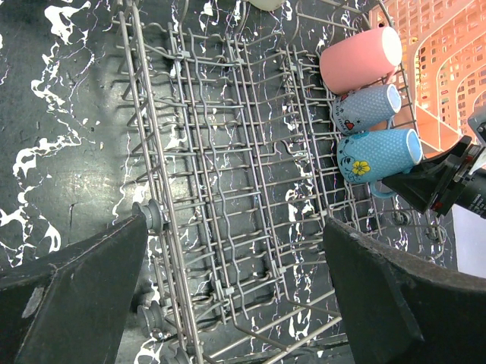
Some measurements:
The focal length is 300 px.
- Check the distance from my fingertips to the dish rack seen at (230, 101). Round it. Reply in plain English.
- Something like 28 cm.
